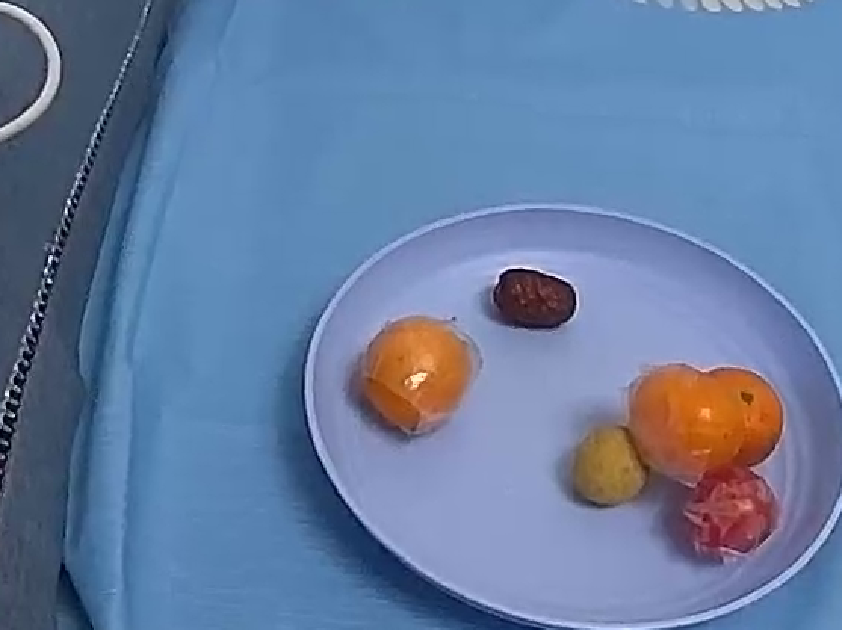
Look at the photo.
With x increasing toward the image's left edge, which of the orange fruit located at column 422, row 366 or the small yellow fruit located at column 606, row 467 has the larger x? the orange fruit
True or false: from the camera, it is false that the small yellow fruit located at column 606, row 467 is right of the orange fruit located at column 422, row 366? false
